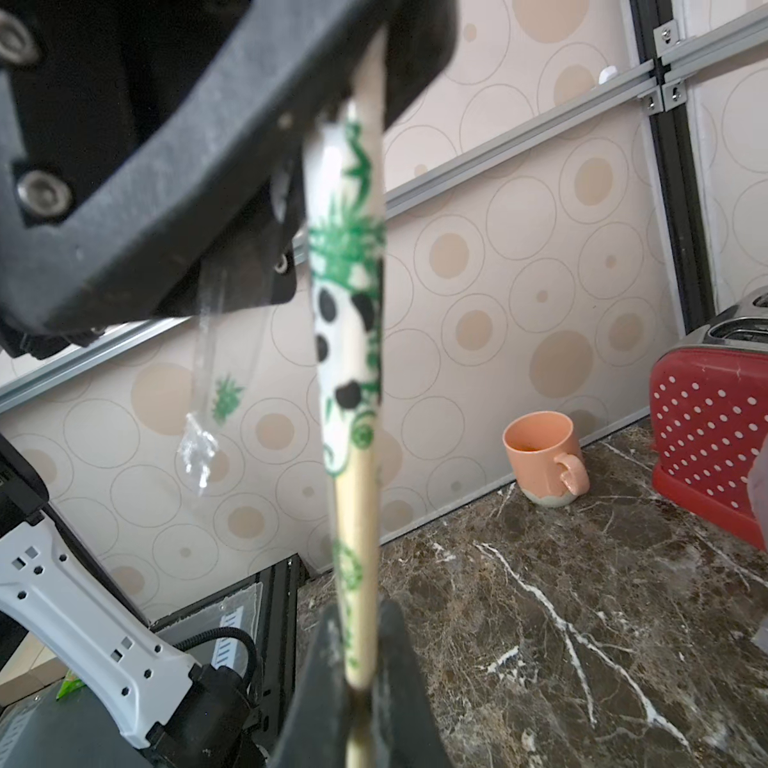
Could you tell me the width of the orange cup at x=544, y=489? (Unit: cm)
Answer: about 8.5 cm
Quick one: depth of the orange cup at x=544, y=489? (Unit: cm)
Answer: about 55.9 cm
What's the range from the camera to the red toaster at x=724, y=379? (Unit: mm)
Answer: about 378 mm
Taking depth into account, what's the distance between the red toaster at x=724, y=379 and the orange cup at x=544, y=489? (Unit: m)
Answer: about 0.238 m
